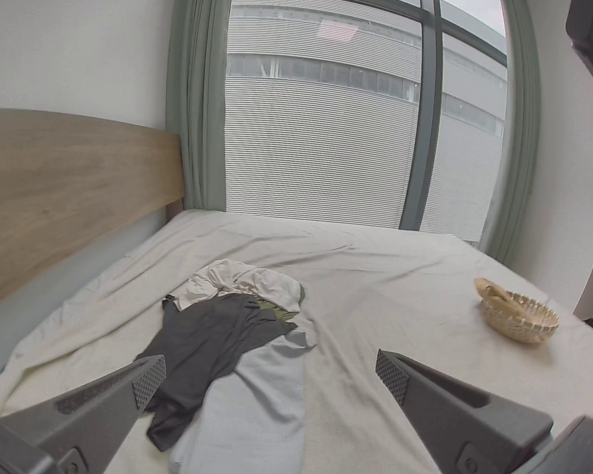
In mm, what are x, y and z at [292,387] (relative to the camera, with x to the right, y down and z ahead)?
(0, 259, 345)

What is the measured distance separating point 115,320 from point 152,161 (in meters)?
0.790

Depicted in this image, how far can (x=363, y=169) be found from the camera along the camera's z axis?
153.9 centimetres

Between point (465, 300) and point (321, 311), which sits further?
point (465, 300)

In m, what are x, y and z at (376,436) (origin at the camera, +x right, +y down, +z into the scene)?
(0.137, 0.310, 0.278)

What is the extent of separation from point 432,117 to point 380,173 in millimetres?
540

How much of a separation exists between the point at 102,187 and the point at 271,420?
31.47 inches

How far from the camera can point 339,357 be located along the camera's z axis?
44.1 centimetres

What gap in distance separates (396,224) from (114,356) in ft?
5.939

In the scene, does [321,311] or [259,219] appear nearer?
[321,311]

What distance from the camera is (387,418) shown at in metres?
0.309

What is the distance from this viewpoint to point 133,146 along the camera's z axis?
734mm

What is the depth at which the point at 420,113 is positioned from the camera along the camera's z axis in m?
1.444

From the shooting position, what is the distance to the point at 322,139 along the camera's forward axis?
144.0 centimetres

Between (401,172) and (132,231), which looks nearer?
(132,231)

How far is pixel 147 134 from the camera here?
2.745ft

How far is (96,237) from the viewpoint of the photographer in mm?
544

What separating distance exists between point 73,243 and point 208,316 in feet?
1.509

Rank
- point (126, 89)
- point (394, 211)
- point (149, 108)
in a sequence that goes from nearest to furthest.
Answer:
1. point (126, 89)
2. point (149, 108)
3. point (394, 211)

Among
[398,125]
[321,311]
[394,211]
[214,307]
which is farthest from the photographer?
[394,211]

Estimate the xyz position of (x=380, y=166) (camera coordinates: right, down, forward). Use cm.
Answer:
(60.1, -49.8, 154.9)

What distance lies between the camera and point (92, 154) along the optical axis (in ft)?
1.674

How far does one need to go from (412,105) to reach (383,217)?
853mm
